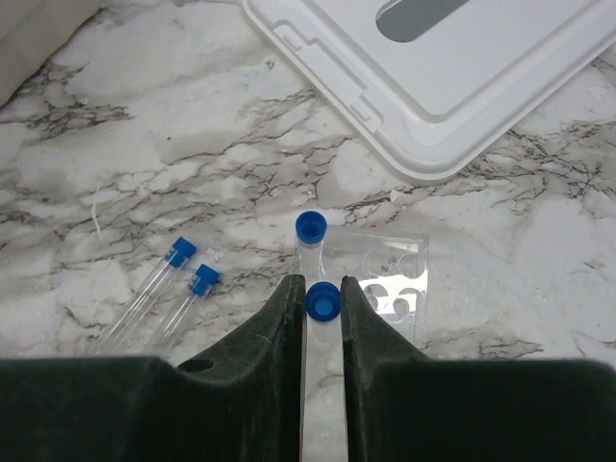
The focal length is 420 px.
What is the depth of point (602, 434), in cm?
3.0
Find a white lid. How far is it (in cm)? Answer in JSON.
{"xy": [431, 93], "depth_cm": 28.4}
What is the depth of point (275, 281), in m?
0.257
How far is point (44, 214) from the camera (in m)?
0.264
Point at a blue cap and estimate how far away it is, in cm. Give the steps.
Pixel: (323, 293)
Edges: (322, 281), (322, 321)
Size in the image = 321 − 281 = 40 px
Real size ≈ 1.3 cm
Depth = focal length × real size / size in the image = 420 × 1.3 / 40 = 13.7 cm
